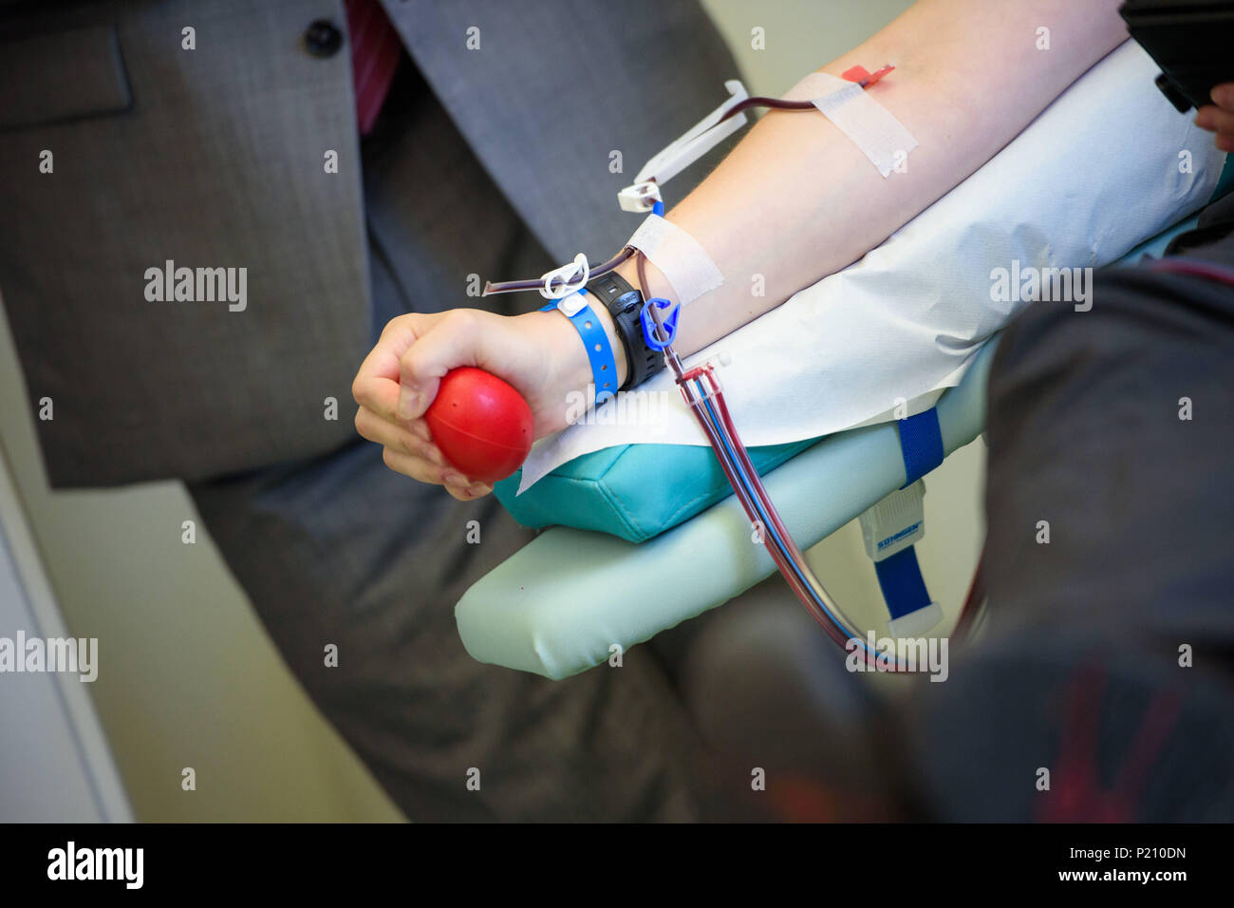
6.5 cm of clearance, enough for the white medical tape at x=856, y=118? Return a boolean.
True
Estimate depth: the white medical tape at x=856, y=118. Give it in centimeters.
Looks like 89.3 cm.
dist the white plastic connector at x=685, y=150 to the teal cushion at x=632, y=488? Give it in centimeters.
About 22.7 cm, straight-line.
